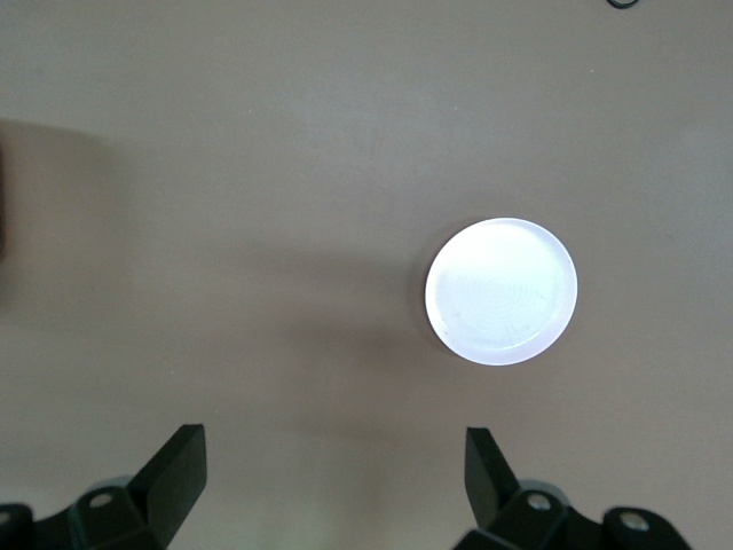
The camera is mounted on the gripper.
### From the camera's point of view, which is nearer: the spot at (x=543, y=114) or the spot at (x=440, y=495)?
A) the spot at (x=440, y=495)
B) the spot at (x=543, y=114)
B) the spot at (x=543, y=114)

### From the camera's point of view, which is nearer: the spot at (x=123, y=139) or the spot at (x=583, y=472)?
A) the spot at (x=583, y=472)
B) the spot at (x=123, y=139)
B) the spot at (x=123, y=139)

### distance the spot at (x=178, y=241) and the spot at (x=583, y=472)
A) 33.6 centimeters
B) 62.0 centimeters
B) 62.0 centimeters

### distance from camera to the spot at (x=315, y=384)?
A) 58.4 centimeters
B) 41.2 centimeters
A) 58.4 centimeters

